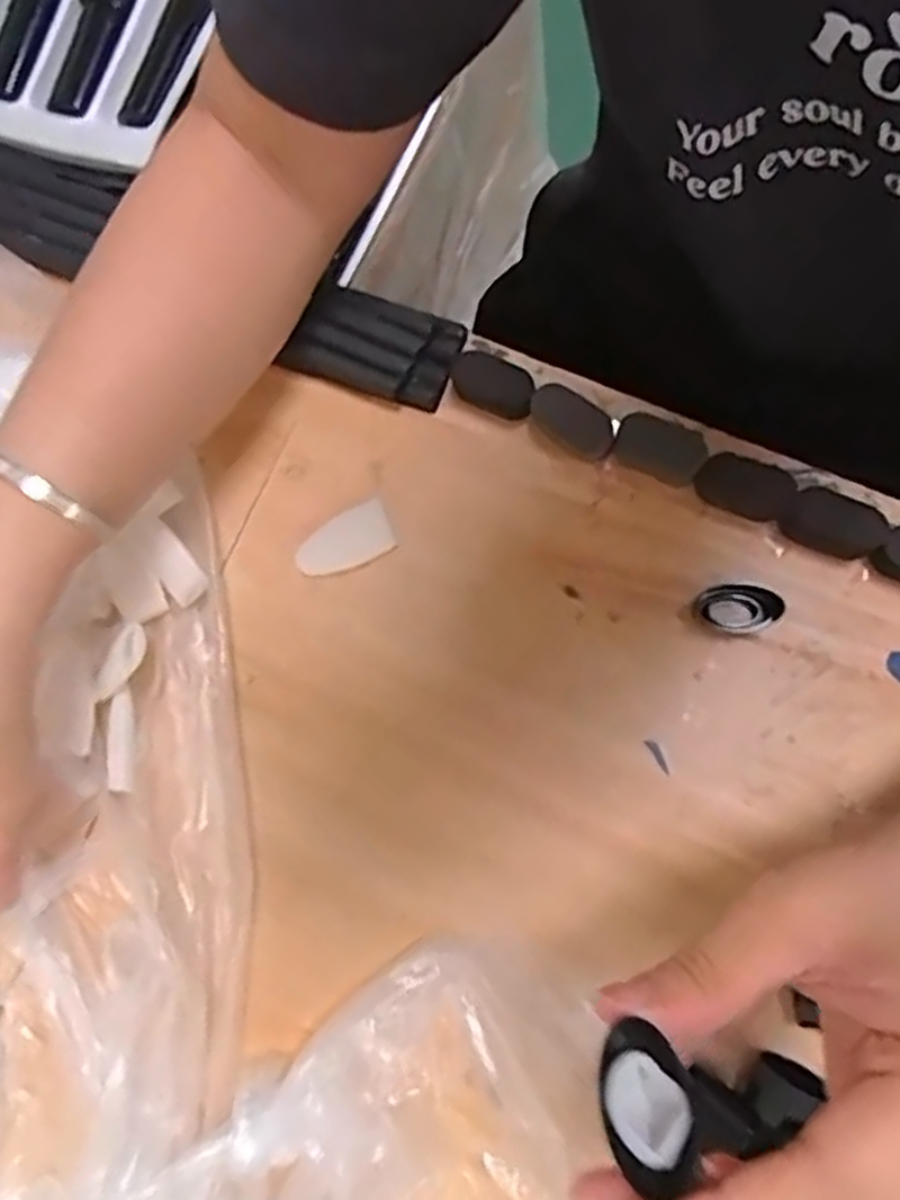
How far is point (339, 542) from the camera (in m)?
0.353
